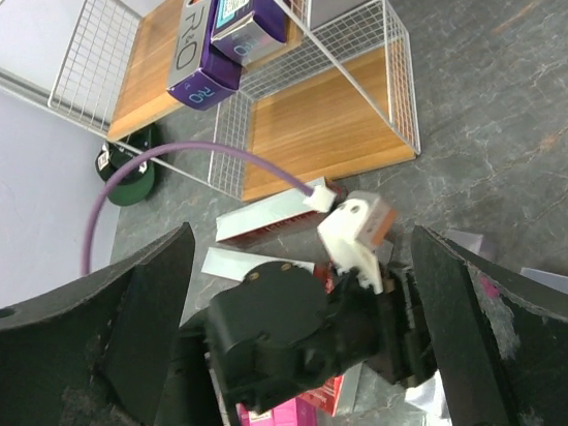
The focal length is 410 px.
side offset from the fingertips to the box at <203, 77>	3.0 inches left
remaining TCP advance to the box at <203, 77>	7.2 inches
